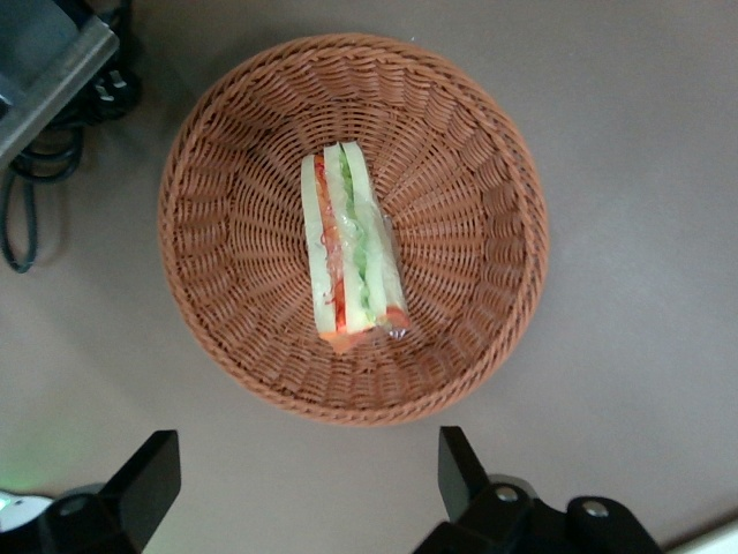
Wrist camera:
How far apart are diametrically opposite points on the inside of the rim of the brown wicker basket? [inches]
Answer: 11
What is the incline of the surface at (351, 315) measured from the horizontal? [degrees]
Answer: 38
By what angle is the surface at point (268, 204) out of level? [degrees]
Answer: 5
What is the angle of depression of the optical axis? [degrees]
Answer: 71
